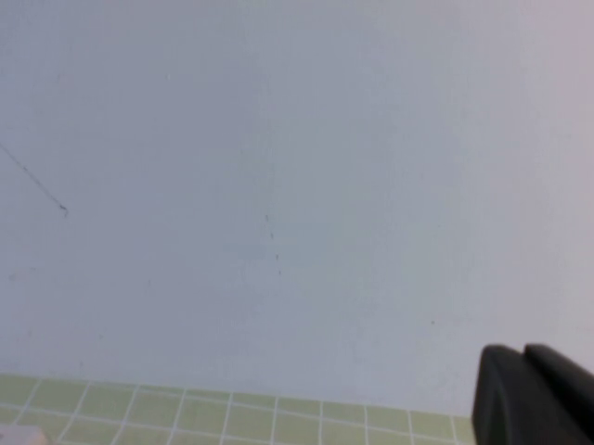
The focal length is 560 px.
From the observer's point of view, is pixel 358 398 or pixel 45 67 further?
pixel 358 398

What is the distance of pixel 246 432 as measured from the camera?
1.799ft

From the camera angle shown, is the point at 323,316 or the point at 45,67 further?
the point at 323,316

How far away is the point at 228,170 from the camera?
50.7cm

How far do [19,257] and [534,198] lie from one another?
1.602ft

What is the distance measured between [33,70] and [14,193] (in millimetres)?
114

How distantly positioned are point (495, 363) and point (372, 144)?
0.406 metres

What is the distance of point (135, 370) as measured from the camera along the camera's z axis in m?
0.588

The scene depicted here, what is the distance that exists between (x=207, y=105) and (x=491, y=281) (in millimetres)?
317

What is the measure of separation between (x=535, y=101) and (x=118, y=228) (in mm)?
391

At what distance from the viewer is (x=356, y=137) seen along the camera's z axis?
19.47 inches

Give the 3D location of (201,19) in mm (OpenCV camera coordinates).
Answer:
(-76, -174, 458)

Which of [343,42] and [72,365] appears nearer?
[343,42]

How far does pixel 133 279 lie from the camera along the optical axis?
1.822 feet

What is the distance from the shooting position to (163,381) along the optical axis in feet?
1.949

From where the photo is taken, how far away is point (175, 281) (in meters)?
0.557

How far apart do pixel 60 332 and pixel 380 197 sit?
345 millimetres

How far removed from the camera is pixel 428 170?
50.8 centimetres

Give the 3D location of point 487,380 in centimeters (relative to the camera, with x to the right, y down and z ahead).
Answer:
(3.7, 2.8, 10.9)

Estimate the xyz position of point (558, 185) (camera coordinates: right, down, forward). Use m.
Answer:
(0.239, -0.044, 0.516)

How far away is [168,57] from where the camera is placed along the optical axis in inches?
18.42
